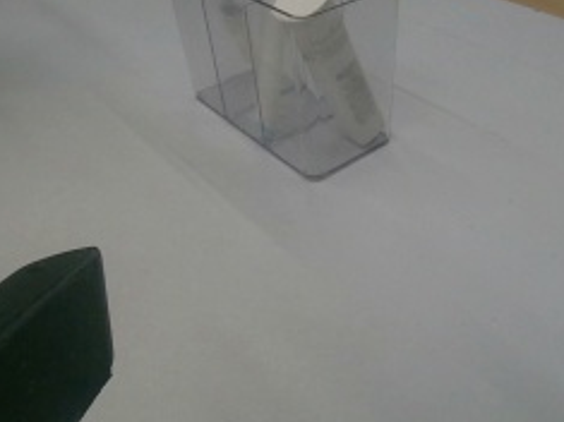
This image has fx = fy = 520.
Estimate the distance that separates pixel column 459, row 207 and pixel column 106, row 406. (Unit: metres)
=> 0.177 m
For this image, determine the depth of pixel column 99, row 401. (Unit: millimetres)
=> 189 mm
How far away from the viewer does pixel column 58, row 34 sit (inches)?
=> 17.4 in
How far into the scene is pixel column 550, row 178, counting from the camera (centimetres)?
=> 25.9 cm
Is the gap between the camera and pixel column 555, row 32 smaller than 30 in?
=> Yes
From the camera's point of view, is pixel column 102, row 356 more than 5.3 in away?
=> No
